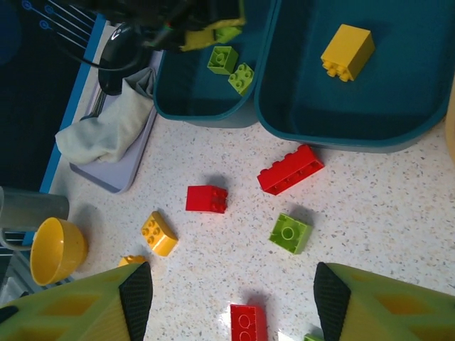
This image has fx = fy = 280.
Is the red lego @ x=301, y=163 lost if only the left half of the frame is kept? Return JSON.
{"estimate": "yes"}
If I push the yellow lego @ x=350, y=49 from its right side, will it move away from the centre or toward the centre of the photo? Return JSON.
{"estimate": "toward the centre"}
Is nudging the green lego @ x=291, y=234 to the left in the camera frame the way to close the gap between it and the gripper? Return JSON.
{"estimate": "yes"}
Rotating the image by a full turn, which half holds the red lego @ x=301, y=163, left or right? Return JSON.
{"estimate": "right"}
